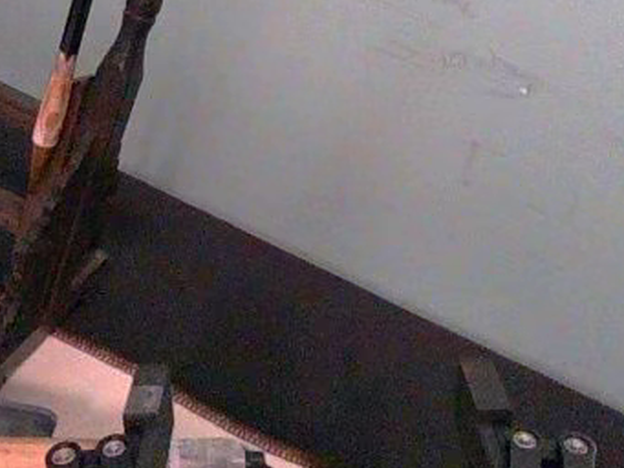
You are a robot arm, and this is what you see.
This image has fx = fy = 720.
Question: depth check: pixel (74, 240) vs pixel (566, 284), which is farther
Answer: Pixel (566, 284).

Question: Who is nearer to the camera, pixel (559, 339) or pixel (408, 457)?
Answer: Pixel (408, 457).

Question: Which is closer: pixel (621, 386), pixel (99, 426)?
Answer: Pixel (99, 426).

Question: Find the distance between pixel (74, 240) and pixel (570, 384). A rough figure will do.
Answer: 13 in.

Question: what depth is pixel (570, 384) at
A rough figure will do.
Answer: 18 in.

